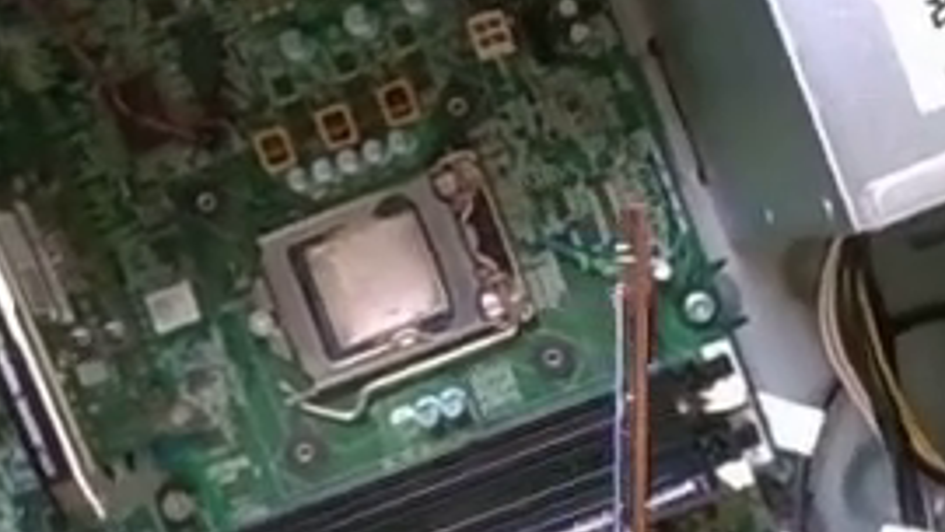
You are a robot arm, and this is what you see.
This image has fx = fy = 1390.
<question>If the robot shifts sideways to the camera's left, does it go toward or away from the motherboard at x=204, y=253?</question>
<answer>toward</answer>
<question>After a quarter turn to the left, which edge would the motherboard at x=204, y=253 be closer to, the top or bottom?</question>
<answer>bottom</answer>
